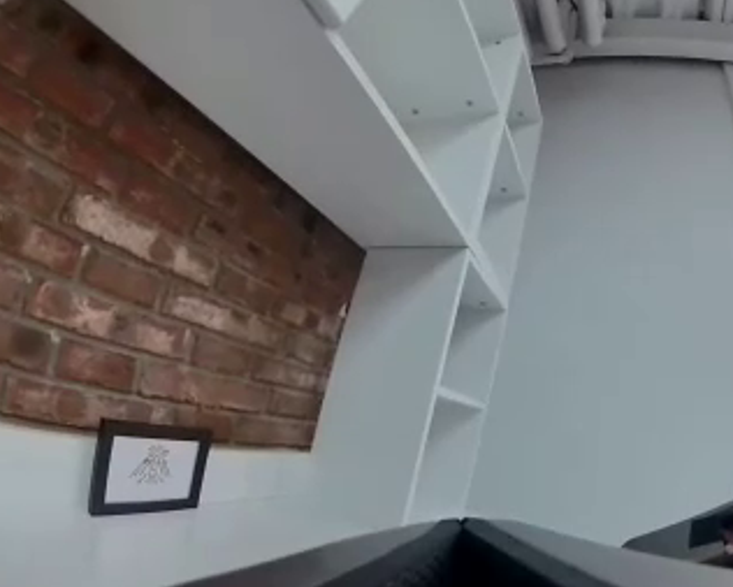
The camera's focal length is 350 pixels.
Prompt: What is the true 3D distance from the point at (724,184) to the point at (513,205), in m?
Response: 0.884

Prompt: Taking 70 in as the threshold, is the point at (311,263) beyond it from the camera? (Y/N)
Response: N

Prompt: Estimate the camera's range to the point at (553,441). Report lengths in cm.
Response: 87.3

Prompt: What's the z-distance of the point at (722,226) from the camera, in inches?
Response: 31.8

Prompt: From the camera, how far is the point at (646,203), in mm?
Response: 997

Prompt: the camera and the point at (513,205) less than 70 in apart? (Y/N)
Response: Y

